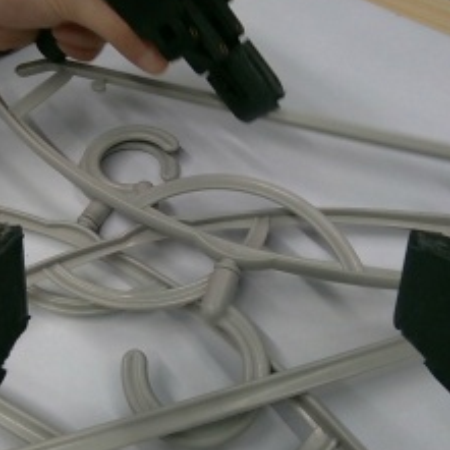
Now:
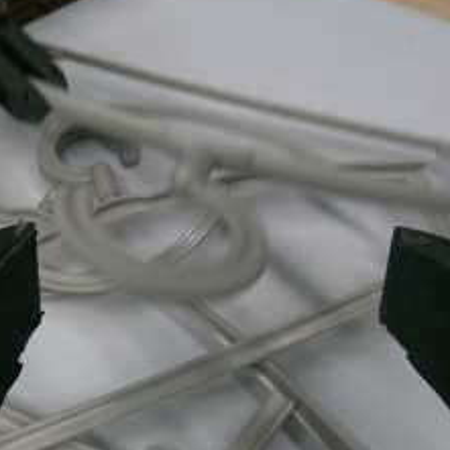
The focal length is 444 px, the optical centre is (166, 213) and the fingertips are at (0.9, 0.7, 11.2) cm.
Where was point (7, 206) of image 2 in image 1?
[45, 218]
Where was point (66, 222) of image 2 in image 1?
[103, 238]
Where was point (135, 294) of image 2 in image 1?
[173, 313]
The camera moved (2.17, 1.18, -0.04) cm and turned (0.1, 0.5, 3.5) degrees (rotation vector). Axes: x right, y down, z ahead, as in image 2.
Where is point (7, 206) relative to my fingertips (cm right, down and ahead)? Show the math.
In image 1: (45, 218)
Lens distortion: small
Without the rotation = (45, 218) rotated by (-0.1, -0.5, -3.5) degrees = (41, 226)
Parallax in x = 41 − 7 = 34 px
Pixels from centre = 41 − 166 = -125 px
Depth = (focal length × move right − pixels from centre × move ahead) / parallax = (444 × 2.17 − (-125) × (-0.04)) / 34 = (963.48 − 5) / 34 = 958.48 / 34 = 28.2 cm
Right of the camera = (x − centre x) × depth / focal length = (7 − 166) × 28.2 / 444 = -10.1 cm
Down from the camera = (y − centre y) × depth / focal length = (206 − 213) × 28.2 / 444 = -0.4 cm
From the fingertips = (right, down, depth) − fingertips = (-10.1, -0.4, 28.2) − (0.9, 0.7, 11.2) = (-11.0, -1.1, 17.0) cm
Between the fingers? no
